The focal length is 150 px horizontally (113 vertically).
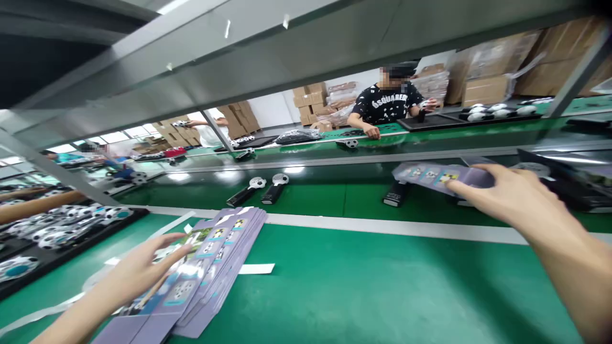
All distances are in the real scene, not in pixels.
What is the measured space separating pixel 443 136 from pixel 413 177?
3.295 ft

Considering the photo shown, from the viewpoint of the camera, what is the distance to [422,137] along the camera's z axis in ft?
3.758

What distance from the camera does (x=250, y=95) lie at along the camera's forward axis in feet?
3.487

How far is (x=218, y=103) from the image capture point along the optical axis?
110.6 cm

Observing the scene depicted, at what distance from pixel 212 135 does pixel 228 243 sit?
6.379ft

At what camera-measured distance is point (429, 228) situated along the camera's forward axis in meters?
0.292

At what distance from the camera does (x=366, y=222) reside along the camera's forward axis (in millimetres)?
337

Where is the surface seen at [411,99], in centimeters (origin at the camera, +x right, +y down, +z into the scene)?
(81.3, -74.6, 119.9)

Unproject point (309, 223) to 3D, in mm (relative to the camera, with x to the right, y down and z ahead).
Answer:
(-4, 178, 368)

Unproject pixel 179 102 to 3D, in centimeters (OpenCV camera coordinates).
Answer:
(-107.0, -72.6, 121.0)

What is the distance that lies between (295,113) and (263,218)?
640.6 cm

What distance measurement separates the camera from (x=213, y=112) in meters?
1.661

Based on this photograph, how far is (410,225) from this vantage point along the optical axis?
11.93 inches

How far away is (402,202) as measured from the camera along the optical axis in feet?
1.298

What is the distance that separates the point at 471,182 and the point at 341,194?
29.7 cm

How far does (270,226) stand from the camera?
39.4 centimetres

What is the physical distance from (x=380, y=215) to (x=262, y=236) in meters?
0.307
